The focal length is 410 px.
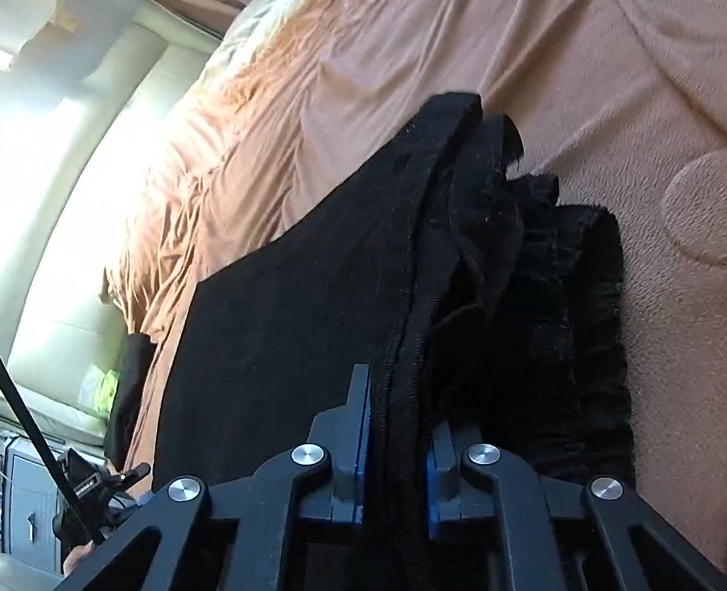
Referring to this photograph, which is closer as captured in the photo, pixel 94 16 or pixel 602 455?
pixel 602 455

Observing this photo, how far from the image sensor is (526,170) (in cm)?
19.0

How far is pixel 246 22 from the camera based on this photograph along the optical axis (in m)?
1.039

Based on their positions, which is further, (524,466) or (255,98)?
(255,98)

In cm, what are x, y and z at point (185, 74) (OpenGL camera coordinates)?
(-69.7, 83.2, -134.9)

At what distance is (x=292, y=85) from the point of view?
2.093 ft

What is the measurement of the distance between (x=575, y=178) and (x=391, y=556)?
16.5 centimetres

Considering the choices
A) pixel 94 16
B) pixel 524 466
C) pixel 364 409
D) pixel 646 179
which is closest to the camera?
pixel 524 466

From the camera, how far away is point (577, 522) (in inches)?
2.58

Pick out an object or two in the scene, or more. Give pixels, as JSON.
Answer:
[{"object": "pants", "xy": [301, 303]}, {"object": "pale cream sofa", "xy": [25, 356]}]

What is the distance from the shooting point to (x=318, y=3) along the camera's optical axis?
0.730m

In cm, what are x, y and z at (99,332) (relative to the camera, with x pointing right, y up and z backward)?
(-85.8, -12.4, -116.7)

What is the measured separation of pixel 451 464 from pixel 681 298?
0.329ft

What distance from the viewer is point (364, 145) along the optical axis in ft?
1.079

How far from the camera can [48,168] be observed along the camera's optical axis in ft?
3.549

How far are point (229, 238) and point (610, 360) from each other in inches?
19.99

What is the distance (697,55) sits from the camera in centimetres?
12.3

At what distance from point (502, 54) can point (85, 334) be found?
138.1cm
